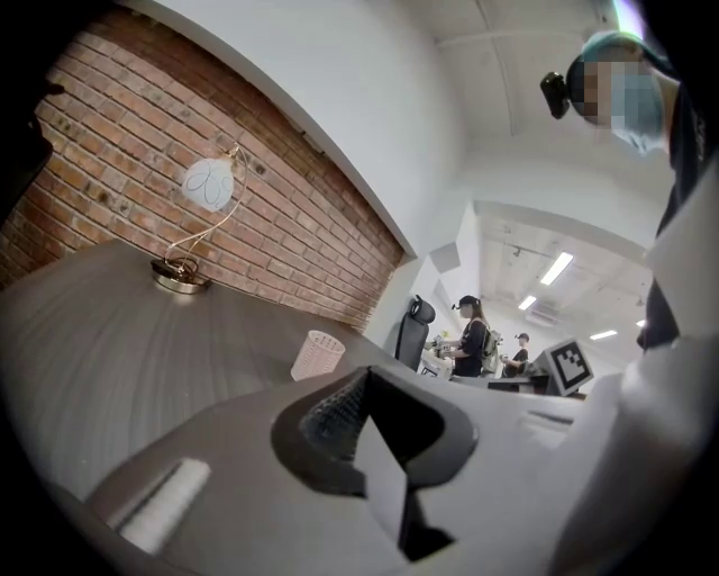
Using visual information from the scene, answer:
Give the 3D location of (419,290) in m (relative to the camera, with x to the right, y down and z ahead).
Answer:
(0.448, 0.041, 1.275)

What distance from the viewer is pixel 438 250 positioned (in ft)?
3.851

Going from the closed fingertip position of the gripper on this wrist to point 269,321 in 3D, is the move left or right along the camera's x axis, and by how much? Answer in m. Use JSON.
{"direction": "left", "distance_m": 0.310}

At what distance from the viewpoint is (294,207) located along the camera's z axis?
0.643m

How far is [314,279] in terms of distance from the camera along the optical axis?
2.703ft

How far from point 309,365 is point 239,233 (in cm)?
54.1

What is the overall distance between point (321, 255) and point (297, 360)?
1.900 feet

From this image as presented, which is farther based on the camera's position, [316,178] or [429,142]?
[429,142]

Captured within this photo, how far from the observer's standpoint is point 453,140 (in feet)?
3.677

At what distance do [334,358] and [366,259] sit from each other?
786mm

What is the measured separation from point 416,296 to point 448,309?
6.506ft

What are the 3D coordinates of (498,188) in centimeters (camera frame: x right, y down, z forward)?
(116.5, -83.1, 109.7)

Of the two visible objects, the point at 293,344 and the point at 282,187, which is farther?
the point at 282,187

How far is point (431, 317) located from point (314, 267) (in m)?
0.971

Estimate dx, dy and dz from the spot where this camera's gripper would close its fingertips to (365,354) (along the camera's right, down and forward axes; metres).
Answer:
(0.008, 0.246, 0.589)

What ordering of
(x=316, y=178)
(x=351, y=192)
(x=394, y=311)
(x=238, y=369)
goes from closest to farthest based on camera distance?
(x=238, y=369) < (x=316, y=178) < (x=351, y=192) < (x=394, y=311)

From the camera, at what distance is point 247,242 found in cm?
56.1

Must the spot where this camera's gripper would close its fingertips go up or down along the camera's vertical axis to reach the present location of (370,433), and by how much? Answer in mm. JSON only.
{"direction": "down", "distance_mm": 224}

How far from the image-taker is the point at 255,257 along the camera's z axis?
600 millimetres

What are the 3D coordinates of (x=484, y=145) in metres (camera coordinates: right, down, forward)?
(1.346, -1.534, 1.288)

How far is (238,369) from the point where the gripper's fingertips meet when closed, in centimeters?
27.9

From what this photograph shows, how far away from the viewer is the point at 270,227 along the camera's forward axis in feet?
1.980

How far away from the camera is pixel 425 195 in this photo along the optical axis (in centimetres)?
104.4

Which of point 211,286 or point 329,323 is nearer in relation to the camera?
point 211,286

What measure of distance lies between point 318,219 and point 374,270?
52.3 centimetres

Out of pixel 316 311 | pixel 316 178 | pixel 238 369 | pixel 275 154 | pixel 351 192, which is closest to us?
pixel 238 369

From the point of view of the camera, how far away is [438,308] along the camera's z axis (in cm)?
244.3
